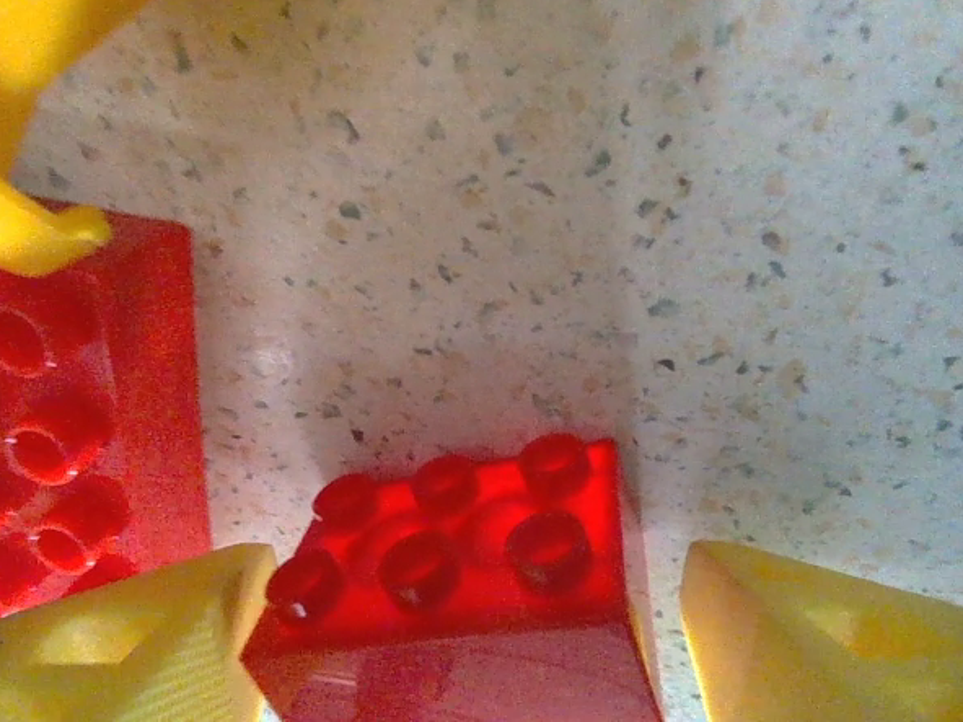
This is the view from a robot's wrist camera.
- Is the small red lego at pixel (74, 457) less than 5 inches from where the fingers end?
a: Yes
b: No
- a
